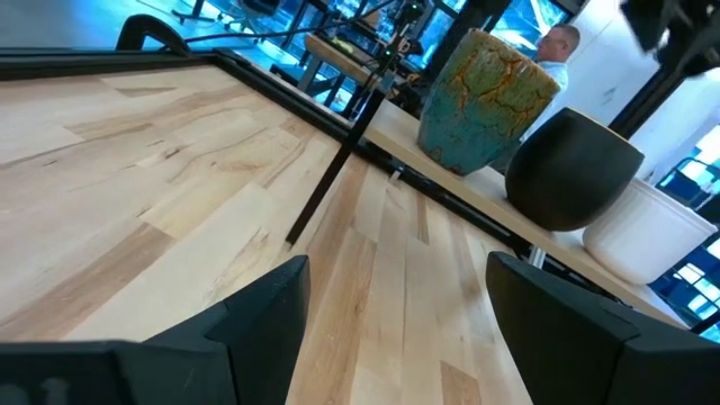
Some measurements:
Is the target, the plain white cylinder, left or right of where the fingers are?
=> right
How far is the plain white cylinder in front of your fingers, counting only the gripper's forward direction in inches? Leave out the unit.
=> 9.6
